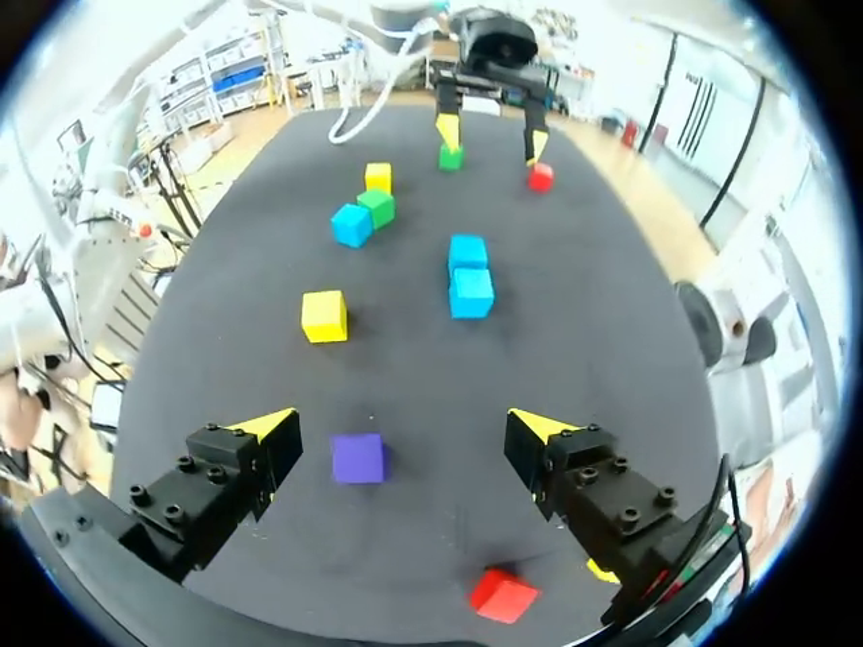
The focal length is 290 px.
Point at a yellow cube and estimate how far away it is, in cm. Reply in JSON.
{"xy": [325, 310], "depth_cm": 20.5}
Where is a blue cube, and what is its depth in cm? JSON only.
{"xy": [352, 223], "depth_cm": 26.0}
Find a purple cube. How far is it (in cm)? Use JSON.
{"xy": [358, 454], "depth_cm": 15.1}
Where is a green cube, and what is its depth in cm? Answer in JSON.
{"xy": [375, 201], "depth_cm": 28.0}
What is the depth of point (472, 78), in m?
0.231
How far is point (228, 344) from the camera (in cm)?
21.7
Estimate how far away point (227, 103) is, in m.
2.681
